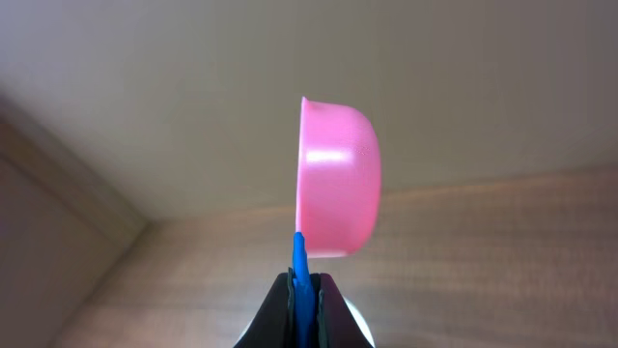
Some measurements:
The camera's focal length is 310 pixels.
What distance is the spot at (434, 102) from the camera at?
0.405 meters
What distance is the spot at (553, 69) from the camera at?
0.334 meters
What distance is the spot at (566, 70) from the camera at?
0.331 meters
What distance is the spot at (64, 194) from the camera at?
0.818 meters
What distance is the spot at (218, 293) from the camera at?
0.577 meters
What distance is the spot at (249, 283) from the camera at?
0.557 meters
